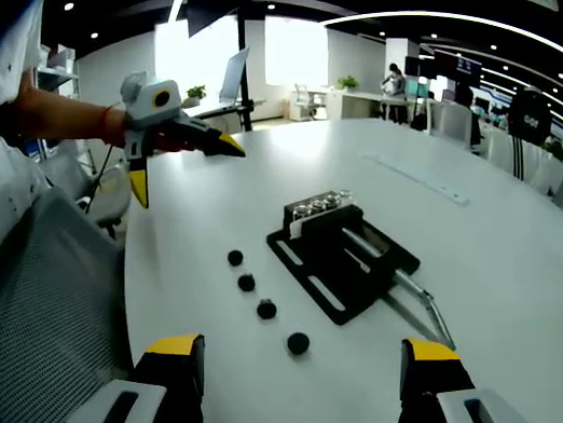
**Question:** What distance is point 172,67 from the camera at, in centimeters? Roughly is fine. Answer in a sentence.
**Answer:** Relative to the camera, point 172,67 sits at a depth of 328 centimeters.

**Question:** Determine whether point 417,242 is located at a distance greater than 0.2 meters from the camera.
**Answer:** Yes.

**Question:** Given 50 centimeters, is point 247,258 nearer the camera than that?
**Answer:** Yes.

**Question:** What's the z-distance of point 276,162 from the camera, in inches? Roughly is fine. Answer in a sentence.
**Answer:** The estimated depth of point 276,162 from the camera is 21 inches.

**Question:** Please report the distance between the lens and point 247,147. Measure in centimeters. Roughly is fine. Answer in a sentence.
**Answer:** The depth of point 247,147 is 67 centimeters.

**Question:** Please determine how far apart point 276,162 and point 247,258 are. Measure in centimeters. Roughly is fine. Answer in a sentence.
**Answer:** The distance from point 276,162 to point 247,258 is 32 centimeters.

